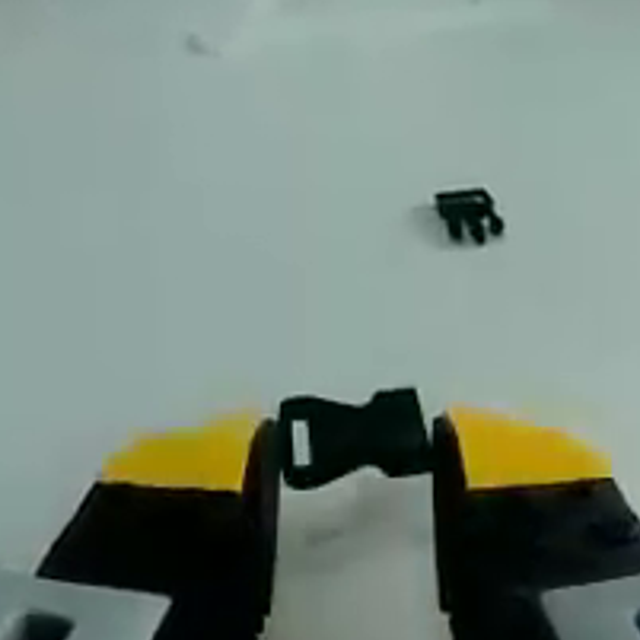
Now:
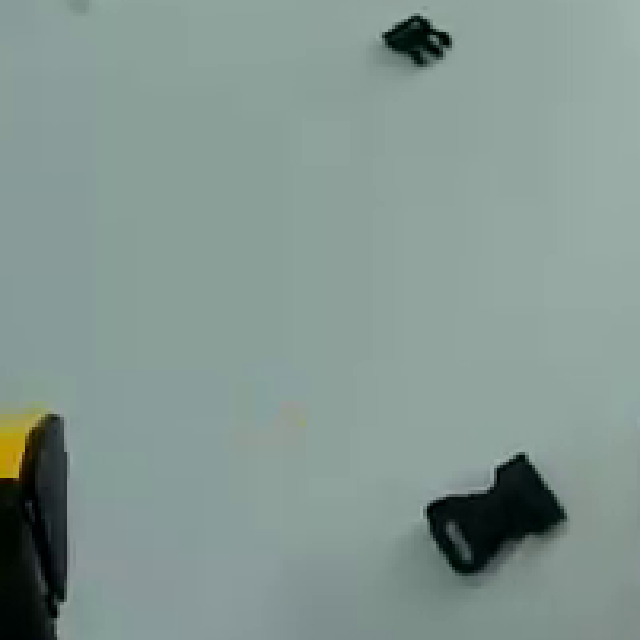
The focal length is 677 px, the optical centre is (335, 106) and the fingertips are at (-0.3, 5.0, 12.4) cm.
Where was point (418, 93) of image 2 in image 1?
[443, 267]
